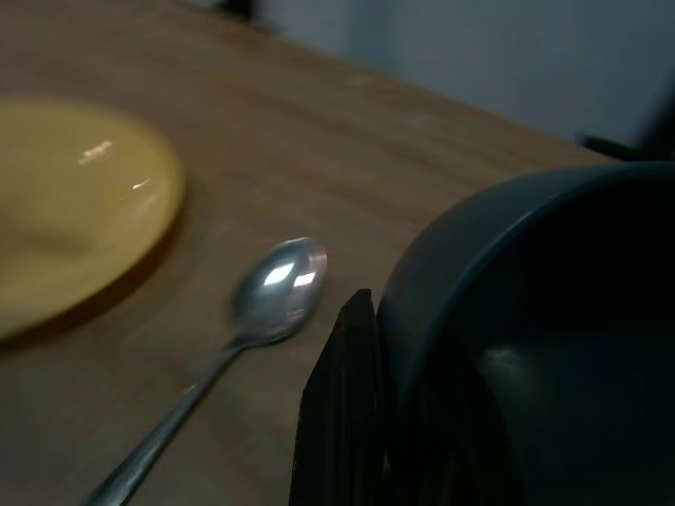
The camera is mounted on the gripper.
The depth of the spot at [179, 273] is 23.7 centimetres.
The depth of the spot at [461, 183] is 34.8 centimetres.
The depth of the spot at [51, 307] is 19.5 centimetres.
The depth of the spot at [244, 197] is 29.1 centimetres.
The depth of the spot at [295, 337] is 21.9 centimetres.
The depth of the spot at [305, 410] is 6.8 centimetres.
